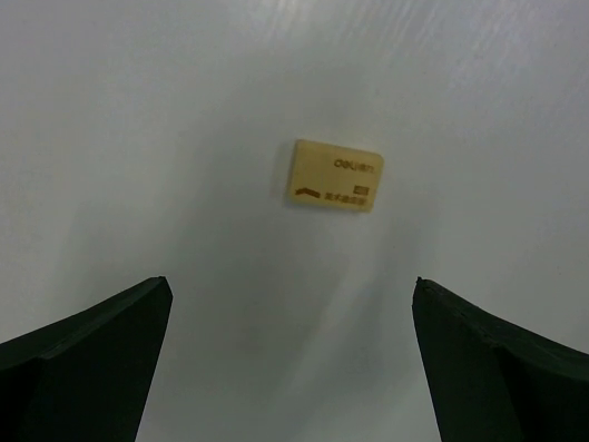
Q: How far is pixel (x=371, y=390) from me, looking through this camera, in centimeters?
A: 20.7 cm from the camera.
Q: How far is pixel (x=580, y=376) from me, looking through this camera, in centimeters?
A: 6.2 cm from the camera.
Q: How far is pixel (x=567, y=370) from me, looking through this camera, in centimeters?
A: 6.9 cm from the camera.
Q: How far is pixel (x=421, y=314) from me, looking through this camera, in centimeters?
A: 13.8 cm from the camera.
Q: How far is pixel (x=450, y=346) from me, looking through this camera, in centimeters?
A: 11.0 cm from the camera.
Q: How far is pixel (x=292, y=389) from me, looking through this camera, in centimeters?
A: 20.4 cm from the camera.
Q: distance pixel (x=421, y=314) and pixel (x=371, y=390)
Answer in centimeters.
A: 8.6 cm or so.
